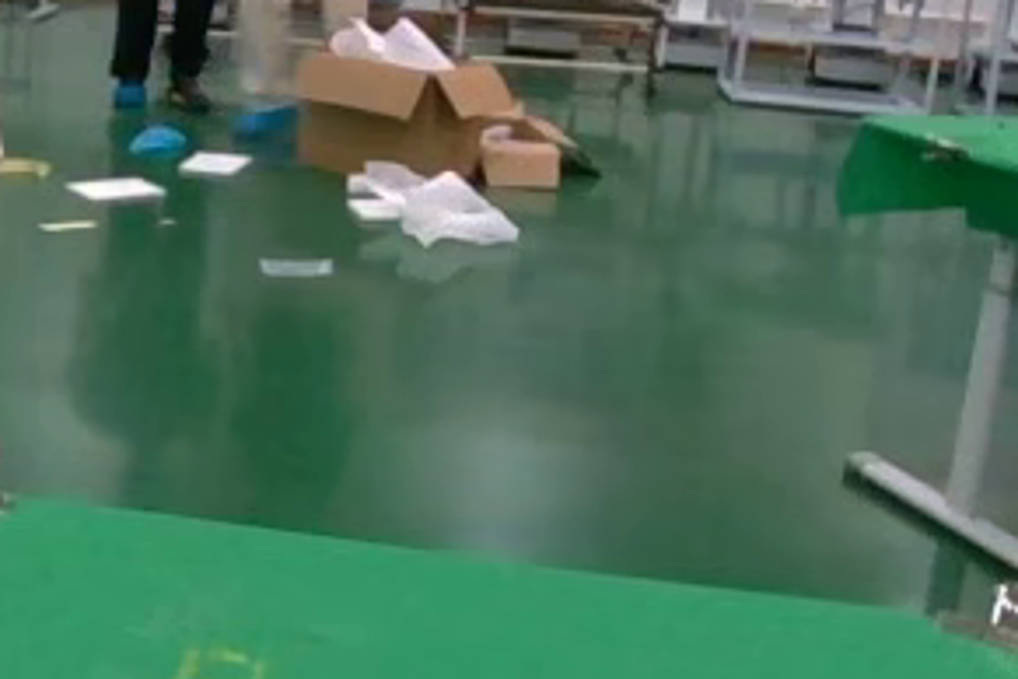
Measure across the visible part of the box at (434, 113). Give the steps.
Real size ~ 66.5 cm
Endpoints: (299, 113), (509, 113)
Size in pixels = 509 - 299 = 210 px
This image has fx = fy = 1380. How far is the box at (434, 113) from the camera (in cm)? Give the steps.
Depth = focal length * real size / size in pixels = 1380 * 66.5 / 210 = 437.0 cm
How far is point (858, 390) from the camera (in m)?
3.037
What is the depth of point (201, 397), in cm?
279.7
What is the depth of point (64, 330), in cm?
307.2
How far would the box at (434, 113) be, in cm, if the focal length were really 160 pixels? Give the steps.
Depth = focal length * real size / size in pixels = 160 * 66.5 / 210 = 50.7 cm
